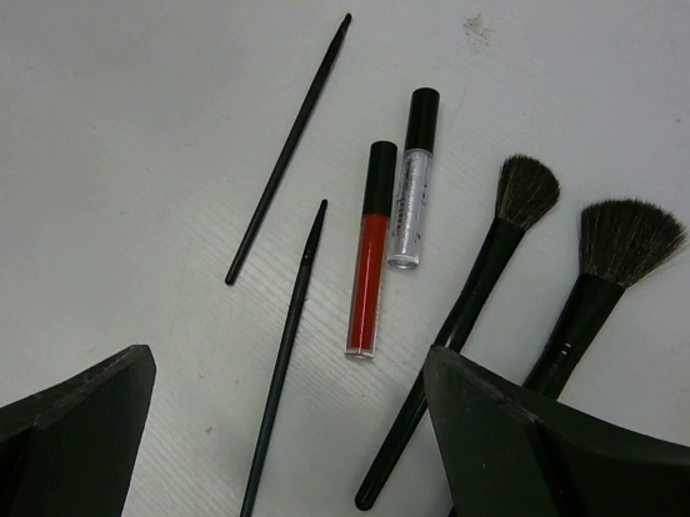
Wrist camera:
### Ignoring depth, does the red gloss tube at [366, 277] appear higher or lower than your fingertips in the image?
Higher.

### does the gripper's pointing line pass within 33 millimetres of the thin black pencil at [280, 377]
No.

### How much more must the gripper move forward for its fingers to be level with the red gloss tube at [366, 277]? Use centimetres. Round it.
About 7 centimetres.

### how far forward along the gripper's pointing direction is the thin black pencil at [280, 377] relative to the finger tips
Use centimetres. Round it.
About 3 centimetres.

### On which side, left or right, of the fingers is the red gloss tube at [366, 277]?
Right.

